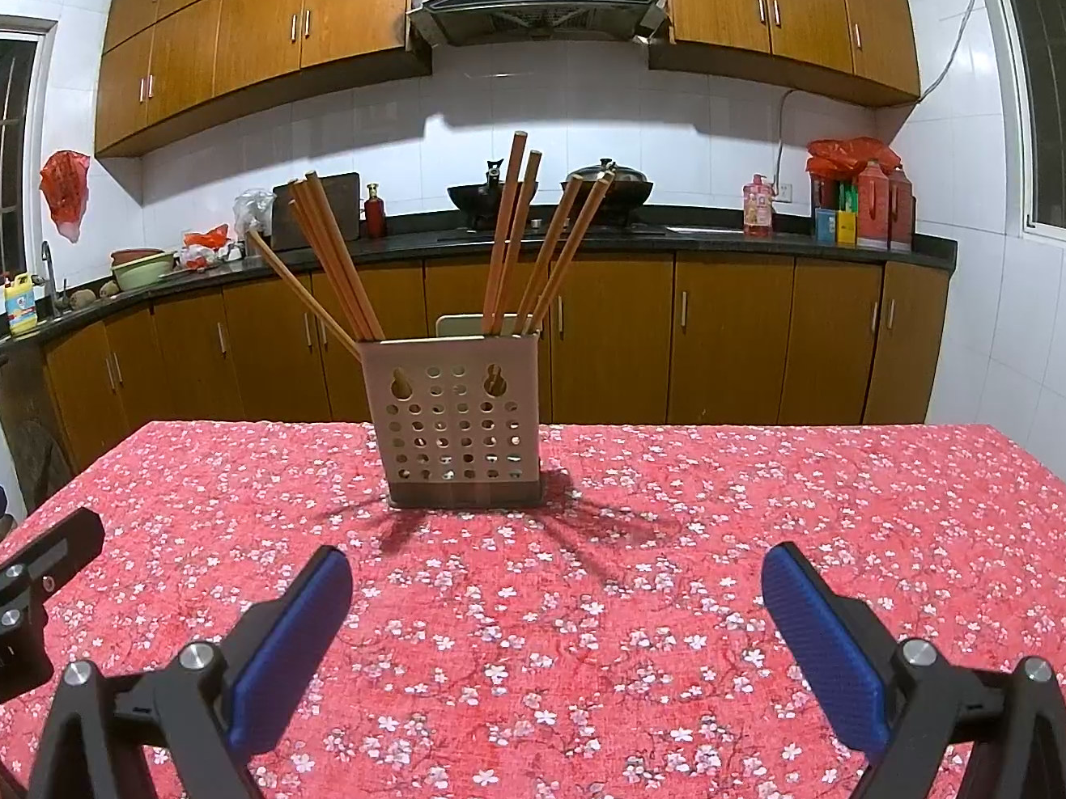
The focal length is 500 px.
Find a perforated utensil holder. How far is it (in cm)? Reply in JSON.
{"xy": [454, 405], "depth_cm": 35.8}
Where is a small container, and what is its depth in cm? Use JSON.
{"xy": [755, 193], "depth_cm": 176.7}
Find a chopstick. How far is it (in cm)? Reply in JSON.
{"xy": [274, 263], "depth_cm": 30.5}
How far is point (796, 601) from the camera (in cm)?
8.9
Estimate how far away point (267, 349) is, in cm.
147.9
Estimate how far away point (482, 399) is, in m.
0.357
